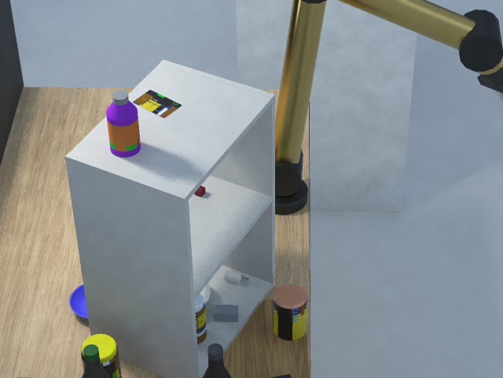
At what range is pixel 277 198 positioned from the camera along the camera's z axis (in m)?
3.055

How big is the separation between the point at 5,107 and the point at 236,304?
0.897 m

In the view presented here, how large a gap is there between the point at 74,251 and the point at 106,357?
0.489m

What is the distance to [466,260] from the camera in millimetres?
3996

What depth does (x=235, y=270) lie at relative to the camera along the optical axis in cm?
289.5

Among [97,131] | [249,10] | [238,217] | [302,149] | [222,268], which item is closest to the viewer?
[97,131]

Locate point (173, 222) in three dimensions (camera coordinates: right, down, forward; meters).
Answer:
(-0.147, 0.063, 2.341)

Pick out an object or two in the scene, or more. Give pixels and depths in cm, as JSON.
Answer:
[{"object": "card", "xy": [157, 103], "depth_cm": 250.3}, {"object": "charger", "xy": [235, 277], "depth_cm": 284.8}]

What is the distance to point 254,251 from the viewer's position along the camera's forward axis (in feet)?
9.269

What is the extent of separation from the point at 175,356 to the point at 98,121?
3.125 ft

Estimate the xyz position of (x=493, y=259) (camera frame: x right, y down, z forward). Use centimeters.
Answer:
(77.6, 22.6, 399.7)

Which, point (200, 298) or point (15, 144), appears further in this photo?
point (15, 144)

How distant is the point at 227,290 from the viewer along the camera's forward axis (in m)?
2.848

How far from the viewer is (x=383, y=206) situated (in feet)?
13.642

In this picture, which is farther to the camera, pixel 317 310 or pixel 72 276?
pixel 317 310

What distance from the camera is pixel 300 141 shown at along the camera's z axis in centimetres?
295.6

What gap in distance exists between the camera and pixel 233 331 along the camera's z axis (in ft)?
9.024

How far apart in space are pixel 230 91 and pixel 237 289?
53.2 cm
